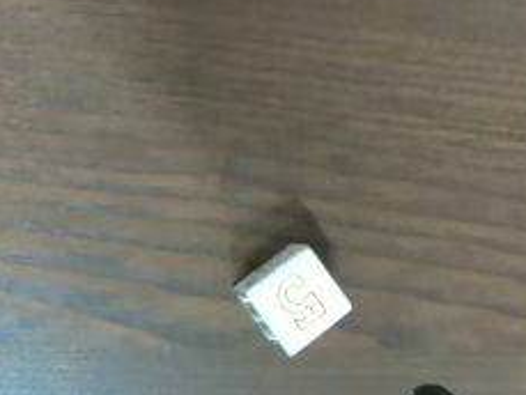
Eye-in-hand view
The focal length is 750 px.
i need the depth for the block at (288, 292)
In cm, please. Answer in JSON.
Answer: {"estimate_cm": 27.9}
Does a 7 centimeters opening suffice to grasp the block at (288, 292) across its width? Answer in JSON.
Answer: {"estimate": true}
